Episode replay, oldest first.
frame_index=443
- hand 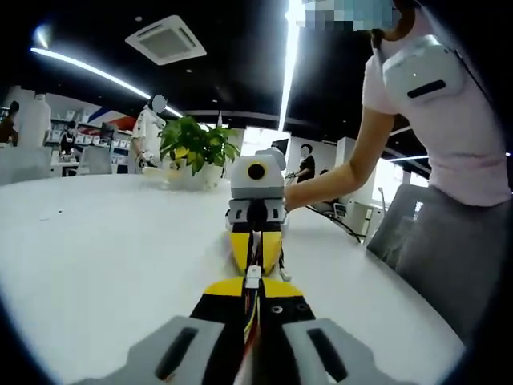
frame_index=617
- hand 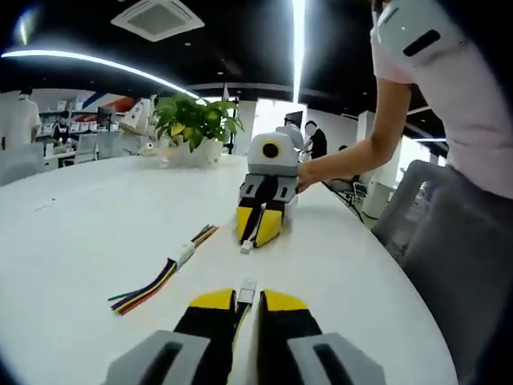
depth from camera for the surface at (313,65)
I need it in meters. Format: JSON {"answer_m": 3.000}
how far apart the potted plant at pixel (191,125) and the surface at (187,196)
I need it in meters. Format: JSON {"answer_m": 0.396}
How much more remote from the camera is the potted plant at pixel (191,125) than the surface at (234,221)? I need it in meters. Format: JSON {"answer_m": 0.361}
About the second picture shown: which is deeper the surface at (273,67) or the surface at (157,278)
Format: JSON {"answer": "surface at (273,67)"}
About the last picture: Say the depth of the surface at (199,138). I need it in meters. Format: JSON {"answer_m": 0.648}
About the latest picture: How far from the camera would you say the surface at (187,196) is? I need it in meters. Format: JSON {"answer_m": 0.334}
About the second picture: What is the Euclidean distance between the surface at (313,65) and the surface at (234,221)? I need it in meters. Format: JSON {"answer_m": 4.073}
